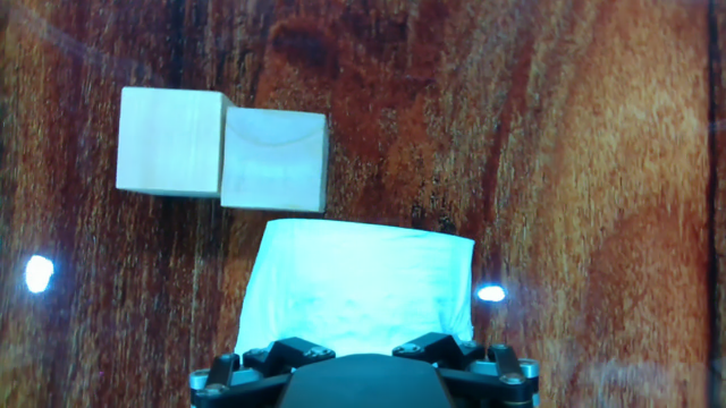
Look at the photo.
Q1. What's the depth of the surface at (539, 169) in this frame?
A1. 14.4 inches.

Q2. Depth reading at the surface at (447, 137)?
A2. 14.4 inches.

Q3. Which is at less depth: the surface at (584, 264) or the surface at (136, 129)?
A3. The surface at (136, 129).

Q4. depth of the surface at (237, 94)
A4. 14.3 inches.

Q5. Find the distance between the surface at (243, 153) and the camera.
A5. 11.9 inches.

